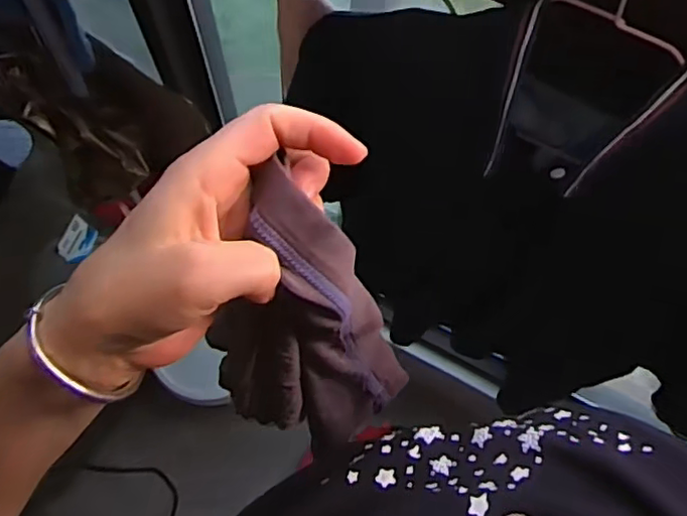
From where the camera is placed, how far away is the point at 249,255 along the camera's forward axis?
0.239 metres

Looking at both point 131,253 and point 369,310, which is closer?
point 131,253

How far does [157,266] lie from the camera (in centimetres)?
22.6

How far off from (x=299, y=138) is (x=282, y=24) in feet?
1.129

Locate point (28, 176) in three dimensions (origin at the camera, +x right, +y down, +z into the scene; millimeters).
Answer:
(-412, -106, 827)

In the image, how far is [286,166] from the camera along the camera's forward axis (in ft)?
0.863

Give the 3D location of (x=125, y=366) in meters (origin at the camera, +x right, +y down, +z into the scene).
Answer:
(-0.090, 0.045, 0.261)

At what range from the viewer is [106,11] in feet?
2.506

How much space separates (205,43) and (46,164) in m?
0.271

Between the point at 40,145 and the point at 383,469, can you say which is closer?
the point at 383,469

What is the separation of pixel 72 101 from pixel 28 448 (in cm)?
68.0

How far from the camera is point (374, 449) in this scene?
0.364 metres

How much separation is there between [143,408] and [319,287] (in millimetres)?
1519

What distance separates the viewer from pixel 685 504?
0.839ft

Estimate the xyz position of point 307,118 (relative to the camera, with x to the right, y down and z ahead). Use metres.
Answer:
(-0.015, -0.057, 0.256)

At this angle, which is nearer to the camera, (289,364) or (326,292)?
(326,292)

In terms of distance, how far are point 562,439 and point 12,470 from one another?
0.265 metres

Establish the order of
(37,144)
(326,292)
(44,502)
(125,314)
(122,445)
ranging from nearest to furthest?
(125,314) < (326,292) < (37,144) < (44,502) < (122,445)

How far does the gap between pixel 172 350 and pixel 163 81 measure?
0.649m

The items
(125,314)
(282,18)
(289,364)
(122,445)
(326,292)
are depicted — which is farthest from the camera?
(122,445)

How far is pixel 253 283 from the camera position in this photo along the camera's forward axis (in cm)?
24.1

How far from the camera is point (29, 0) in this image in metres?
0.719

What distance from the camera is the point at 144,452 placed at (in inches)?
65.67
